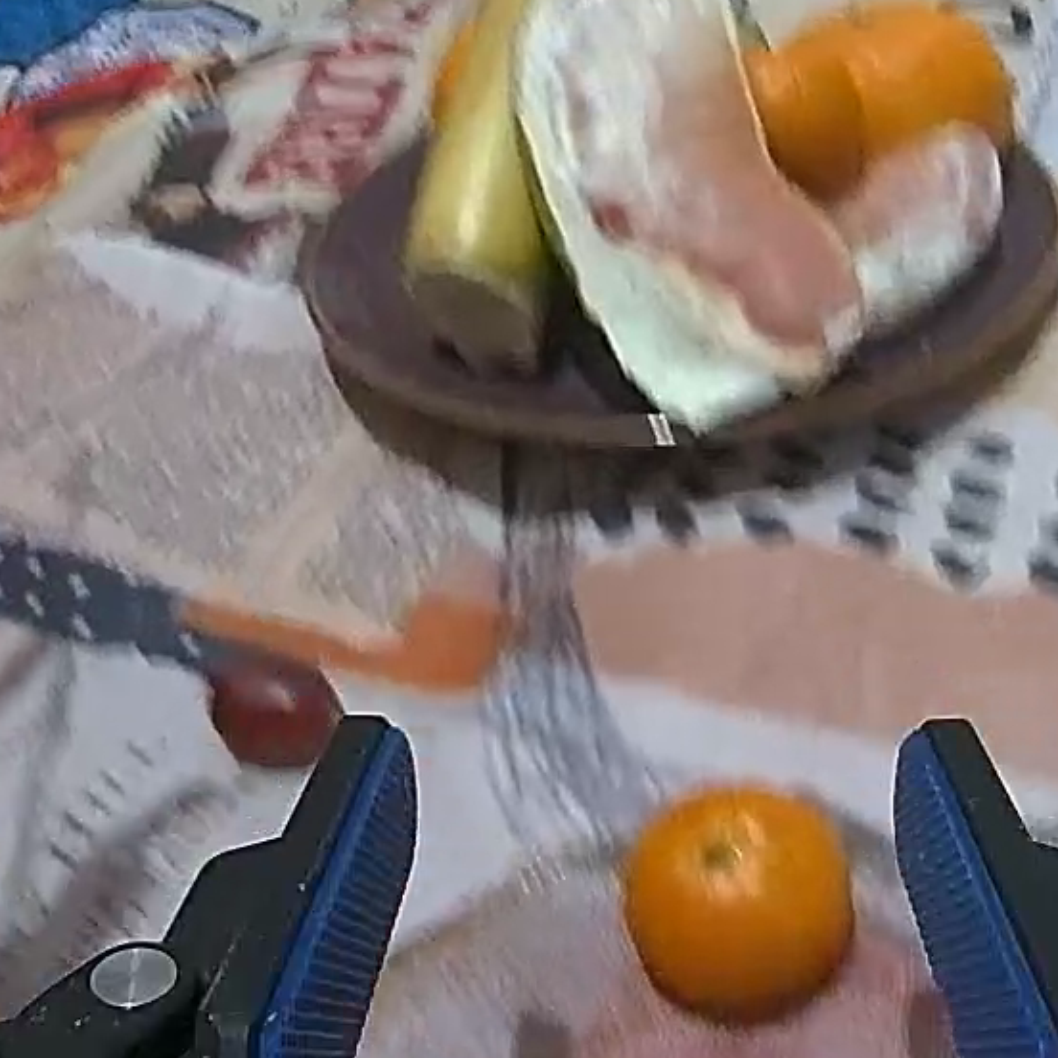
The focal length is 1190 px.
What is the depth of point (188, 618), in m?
0.24
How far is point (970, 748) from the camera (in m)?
0.11
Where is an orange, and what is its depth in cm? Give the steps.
Pixel: (738, 874)
Edge pixels: (623, 902), (851, 902)
Size in the image = 851 - 623 = 228 px
True size ≈ 3.3 cm
Depth = focal length × true size / size in the image = 1190 × 3.3 / 228 = 17.2 cm
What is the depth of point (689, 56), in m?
0.24
